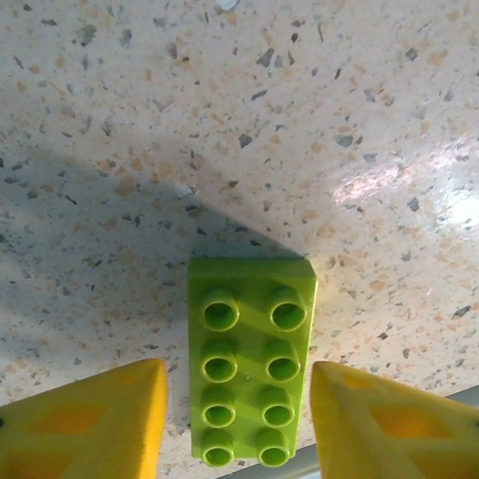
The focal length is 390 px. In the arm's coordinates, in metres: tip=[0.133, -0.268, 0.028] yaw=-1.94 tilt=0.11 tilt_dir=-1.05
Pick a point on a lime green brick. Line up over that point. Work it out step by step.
Lime green brick: at (250, 306)
Spot straight below the gripper: (236, 365)
Offset right in the image ~ 0.004 m
Offset up in the image ~ 0.015 m
Image right, in the arm's axes = (cos(yaw), sin(yaw)) = (cos(-1.94), sin(-1.94)) = (-0.361, -0.933)
Image up, in the arm's axes = (-sin(yaw), cos(yaw)) = (0.933, -0.361)
Move = offset right * image right + offset up * image up = 0.004 * (-0.361, -0.933) + 0.015 * (0.933, -0.361) = (0.013, -0.009) m
Target = tip + move = (0.133, -0.268) + (0.013, -0.009) = (0.146, -0.277) m
Length of the move = sqrt(0.013**2 + (-0.009)**2) = 0.016 m
Lined up before the move (within 0.02 m)? 0.016 < 0.02, so yes
